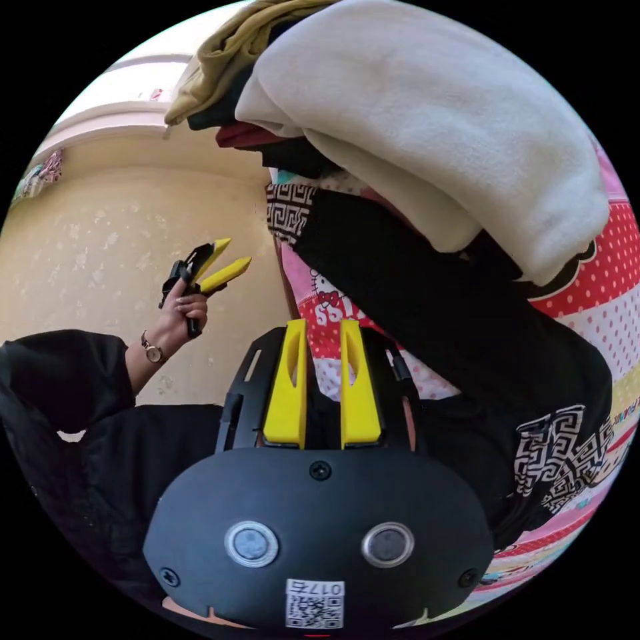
Input: Distance from camera: which is greater, the spot at (379, 367) or the spot at (431, 472)?
Output: the spot at (379, 367)
Input: How distant is the spot at (250, 475) from the spot at (379, 367)?
Output: about 69 mm
Input: How far from the camera would you say the spot at (275, 464) is?
Output: about 45 mm
Input: How much is the distance from the spot at (279, 427) to the spot at (431, 472)?
Output: about 54 mm
Input: Tell me the distance from the viewpoint to the spot at (279, 427).
Output: about 61 mm
